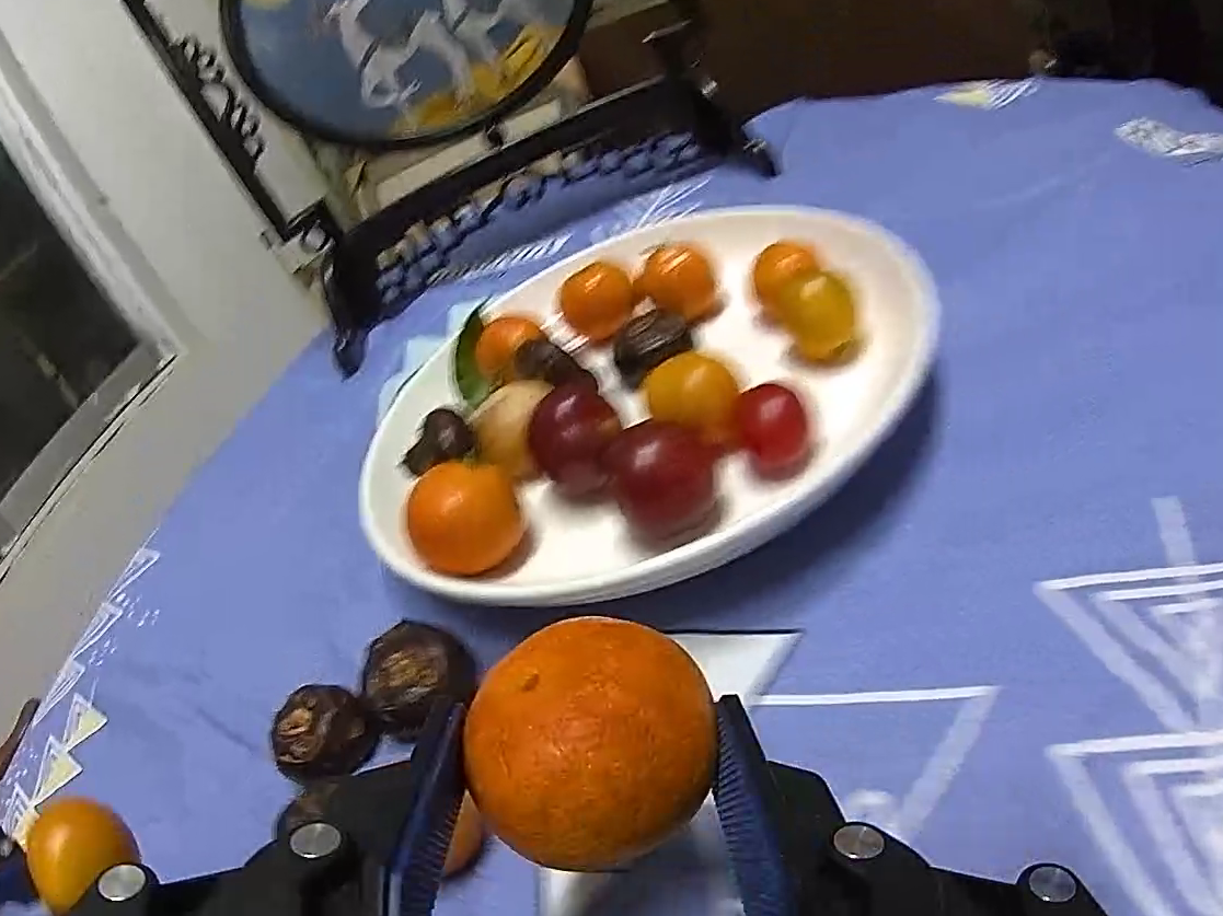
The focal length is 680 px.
> Would the tangerine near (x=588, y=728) be narrow enough for fingers opened to 6 cm?
yes
> So to get the dark round fruit near (x=661, y=466) to the tangerine, are we moving it closer to the camera or farther from the camera?
closer
> If you start at the tangerine and move toward the dark round fruit near (x=661, y=466) in the picture, do you go down or up?
up
